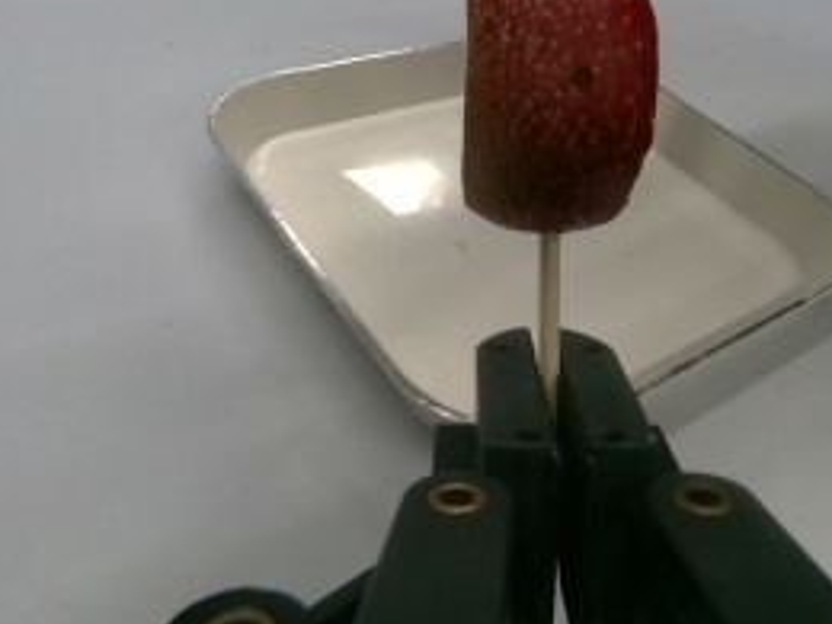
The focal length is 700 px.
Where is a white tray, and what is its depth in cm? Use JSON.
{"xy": [728, 244], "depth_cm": 21.5}
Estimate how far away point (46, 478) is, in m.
0.134
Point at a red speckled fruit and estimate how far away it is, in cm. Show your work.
Position in the image: (564, 65)
Edges: (464, 93), (653, 101)
Apparent size = √((653 - 464)² + (101 - 93)²) = 189 px
Physical size ≈ 2.2 cm
Depth = focal length · physical size / apparent size = 700 · 2.2 / 189 = 8.1 cm
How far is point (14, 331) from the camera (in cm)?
15.7
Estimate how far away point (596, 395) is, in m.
0.086
